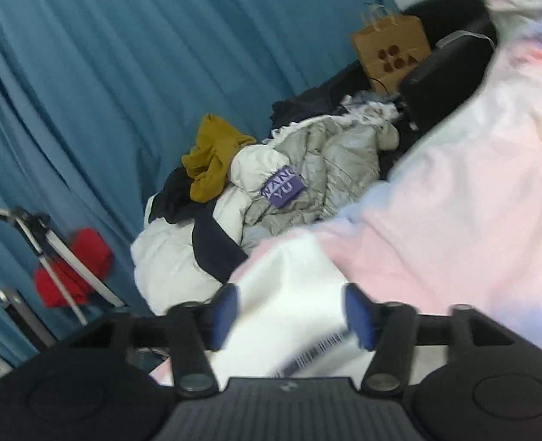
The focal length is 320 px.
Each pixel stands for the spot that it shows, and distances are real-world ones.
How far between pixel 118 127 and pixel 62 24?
54.2 centimetres

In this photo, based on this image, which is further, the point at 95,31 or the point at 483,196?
the point at 95,31

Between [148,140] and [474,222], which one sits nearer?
[474,222]

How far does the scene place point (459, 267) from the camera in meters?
0.241

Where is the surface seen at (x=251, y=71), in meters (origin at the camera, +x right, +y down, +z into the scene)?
(-0.084, -0.603, 1.209)

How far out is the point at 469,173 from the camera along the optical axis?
1.003 feet

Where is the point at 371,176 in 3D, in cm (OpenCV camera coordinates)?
(28.8, -12.8, 89.2)

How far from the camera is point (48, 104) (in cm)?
98.9

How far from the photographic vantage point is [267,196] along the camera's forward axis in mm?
888

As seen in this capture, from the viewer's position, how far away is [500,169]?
28.2cm

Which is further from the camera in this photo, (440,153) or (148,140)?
(148,140)

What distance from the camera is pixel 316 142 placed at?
3.073 feet

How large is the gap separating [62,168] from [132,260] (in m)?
0.483

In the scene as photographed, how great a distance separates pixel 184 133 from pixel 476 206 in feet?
3.712

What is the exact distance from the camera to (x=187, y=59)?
3.670 feet

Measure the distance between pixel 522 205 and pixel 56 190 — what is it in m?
1.419

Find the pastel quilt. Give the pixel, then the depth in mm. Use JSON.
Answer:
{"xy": [500, 189], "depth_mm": 265}

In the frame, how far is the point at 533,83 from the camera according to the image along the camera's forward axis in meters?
0.340
